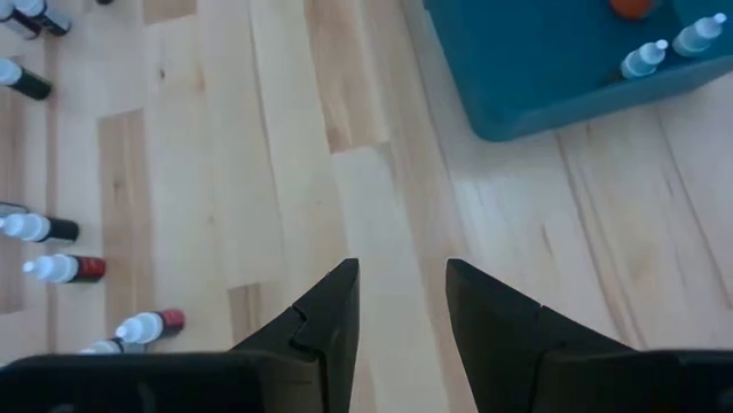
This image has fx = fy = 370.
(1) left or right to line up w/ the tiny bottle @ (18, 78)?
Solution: The tiny bottle @ (18, 78) is positioned to the gripper's left.
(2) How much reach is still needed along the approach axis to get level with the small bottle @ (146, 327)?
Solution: Along the tool axis, the small bottle @ (146, 327) sits beyond the tool tip by 84 millimetres.
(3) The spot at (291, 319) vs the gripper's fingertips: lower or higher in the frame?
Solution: In the frame, the spot at (291, 319) appears lower than the gripper's fingertips.
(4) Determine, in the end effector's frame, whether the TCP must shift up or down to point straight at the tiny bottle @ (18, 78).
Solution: In the tool frame, the vertical direction toward the tiny bottle @ (18, 78) is up.
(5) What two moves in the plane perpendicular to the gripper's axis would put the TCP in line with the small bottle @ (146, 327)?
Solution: The sideways and vertical offset from the gripper's axis to the small bottle @ (146, 327) is 143 millimetres left and 88 millimetres down.
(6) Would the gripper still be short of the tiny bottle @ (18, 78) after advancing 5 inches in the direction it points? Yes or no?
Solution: Yes
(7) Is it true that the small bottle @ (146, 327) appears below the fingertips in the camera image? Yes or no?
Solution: Yes.
